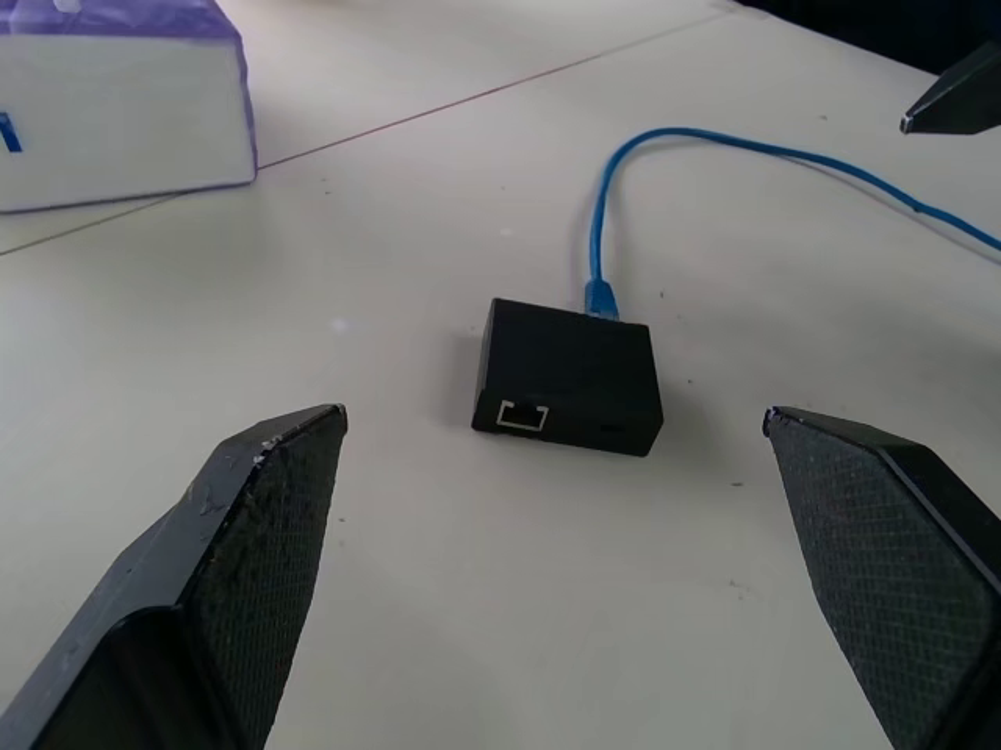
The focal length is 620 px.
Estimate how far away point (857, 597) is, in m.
0.08
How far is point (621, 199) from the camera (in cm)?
29.1
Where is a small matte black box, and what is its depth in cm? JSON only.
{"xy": [568, 378], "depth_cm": 18.0}
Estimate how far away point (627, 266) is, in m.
0.25
